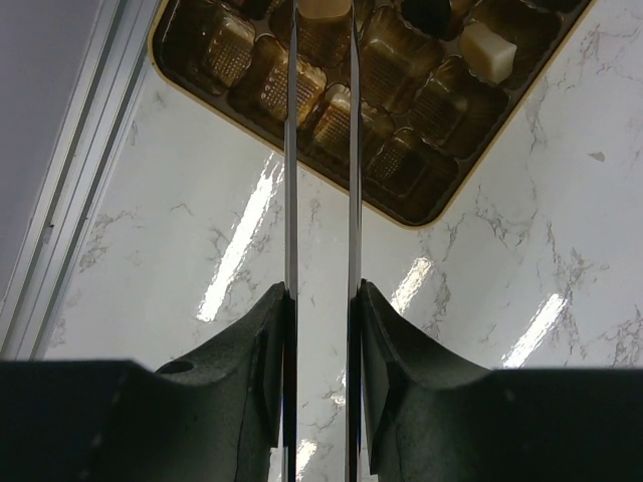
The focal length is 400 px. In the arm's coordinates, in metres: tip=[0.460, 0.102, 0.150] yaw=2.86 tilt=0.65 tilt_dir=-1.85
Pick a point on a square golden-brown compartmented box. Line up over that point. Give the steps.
Square golden-brown compartmented box: at (434, 115)
Going straight down, the gripper lands at: (325, 226)
Gap right in the picture: about 0.070 m
Gap up in the picture: about 0.074 m
Picture right, in the arm's axes = (cos(yaw), sin(yaw)) = (cos(2.86), sin(2.86)) = (-0.961, 0.278)
Picture up, in the arm's axes = (-sin(yaw), cos(yaw)) = (-0.278, -0.961)
Move = gap right * picture right + gap up * picture up = 0.070 * (-0.961, 0.278) + 0.074 * (-0.278, -0.961) = (-0.088, -0.052) m
New position = tip + move = (0.460, 0.102) + (-0.088, -0.052) = (0.372, 0.050) m
Distance to move = sqrt((-0.088)^2 + (-0.052)^2) = 0.102 m
Lined up to begin with (within 0.02 m)? 0.102 >= 0.02, so no
